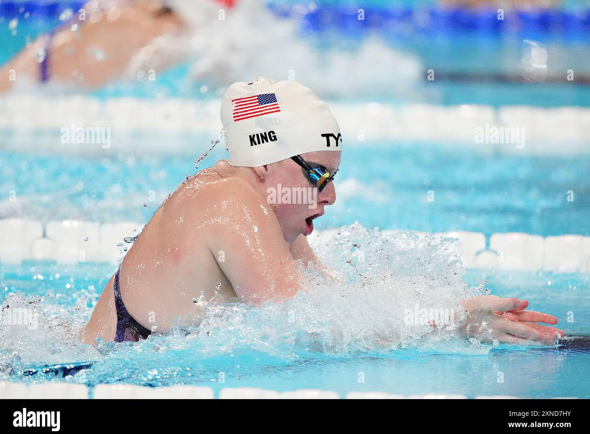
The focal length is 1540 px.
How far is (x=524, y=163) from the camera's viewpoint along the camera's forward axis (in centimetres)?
1171

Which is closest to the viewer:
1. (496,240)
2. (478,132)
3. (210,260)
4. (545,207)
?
(210,260)

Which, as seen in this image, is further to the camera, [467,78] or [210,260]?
[467,78]

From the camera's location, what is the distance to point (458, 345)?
4829 millimetres

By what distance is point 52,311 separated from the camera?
600 centimetres

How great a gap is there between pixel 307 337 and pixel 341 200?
17.6 ft

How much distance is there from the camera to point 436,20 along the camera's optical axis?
20.0 meters

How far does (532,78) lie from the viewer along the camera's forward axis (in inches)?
625

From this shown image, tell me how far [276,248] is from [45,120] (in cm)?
912

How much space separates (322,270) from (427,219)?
3.67m

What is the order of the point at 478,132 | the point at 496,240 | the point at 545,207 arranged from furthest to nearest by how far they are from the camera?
the point at 478,132, the point at 545,207, the point at 496,240

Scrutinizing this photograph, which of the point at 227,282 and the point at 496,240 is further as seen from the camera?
the point at 496,240

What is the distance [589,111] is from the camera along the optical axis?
526 inches

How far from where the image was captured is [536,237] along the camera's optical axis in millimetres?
7971

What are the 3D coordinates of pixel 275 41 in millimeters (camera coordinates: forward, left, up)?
(15767, 201, 1800)

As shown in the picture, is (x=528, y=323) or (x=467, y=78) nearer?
(x=528, y=323)

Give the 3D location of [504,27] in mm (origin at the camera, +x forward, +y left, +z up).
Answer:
(19851, -2704, 2446)

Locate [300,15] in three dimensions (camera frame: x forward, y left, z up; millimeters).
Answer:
(18830, -63, 2475)

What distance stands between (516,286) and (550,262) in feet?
2.11

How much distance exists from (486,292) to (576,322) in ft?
1.69

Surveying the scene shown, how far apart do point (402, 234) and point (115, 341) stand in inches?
84.7

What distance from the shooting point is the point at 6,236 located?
8.01 m

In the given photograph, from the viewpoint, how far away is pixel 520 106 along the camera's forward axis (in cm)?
1368
